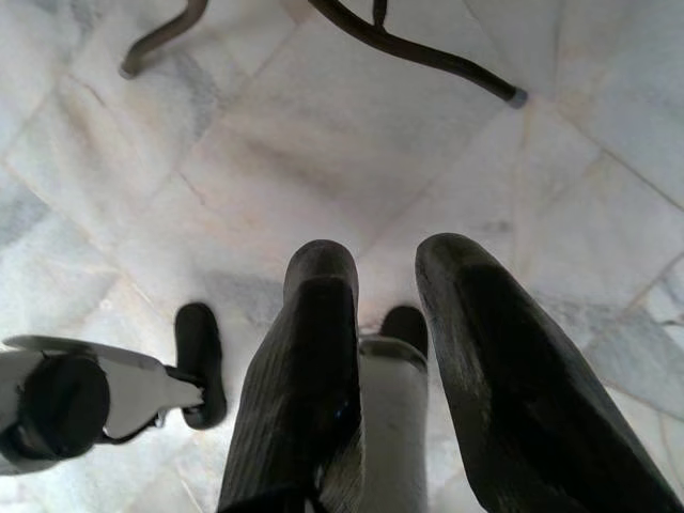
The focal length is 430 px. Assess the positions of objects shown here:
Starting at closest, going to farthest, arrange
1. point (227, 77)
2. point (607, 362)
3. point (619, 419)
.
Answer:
point (619, 419) < point (607, 362) < point (227, 77)

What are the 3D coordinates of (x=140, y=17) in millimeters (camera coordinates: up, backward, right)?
(410, -748, -348)

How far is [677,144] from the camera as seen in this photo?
61.1 centimetres

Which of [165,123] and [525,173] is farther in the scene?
[165,123]

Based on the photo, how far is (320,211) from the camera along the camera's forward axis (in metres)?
0.672

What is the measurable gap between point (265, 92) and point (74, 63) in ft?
1.204

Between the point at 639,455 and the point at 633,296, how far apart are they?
0.671 meters

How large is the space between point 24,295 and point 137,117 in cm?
36.6

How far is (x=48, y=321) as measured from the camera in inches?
29.10

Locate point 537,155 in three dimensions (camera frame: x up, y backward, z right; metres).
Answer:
(0.144, -0.635, 0.287)

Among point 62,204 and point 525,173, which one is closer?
point 525,173

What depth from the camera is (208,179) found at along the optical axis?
0.707 meters

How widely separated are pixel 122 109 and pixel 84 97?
79mm

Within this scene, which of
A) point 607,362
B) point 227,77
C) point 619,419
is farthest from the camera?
point 227,77

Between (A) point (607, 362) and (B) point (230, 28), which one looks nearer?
(A) point (607, 362)

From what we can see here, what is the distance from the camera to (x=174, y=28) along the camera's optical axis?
0.573 meters

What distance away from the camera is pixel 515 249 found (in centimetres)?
63.4

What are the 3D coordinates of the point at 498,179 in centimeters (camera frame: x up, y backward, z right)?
(11.0, -64.0, 23.2)

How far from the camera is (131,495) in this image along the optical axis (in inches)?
27.83

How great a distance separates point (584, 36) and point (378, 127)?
32.7cm

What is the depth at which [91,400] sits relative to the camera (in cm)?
35.8

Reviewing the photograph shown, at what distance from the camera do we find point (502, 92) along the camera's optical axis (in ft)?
2.022

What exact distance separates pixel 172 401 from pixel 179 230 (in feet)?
0.954
